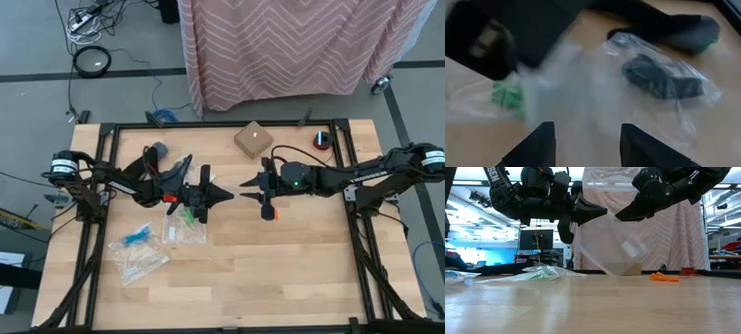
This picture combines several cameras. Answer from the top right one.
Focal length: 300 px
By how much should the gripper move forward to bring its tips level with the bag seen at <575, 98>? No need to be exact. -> approximately 22 centimetres
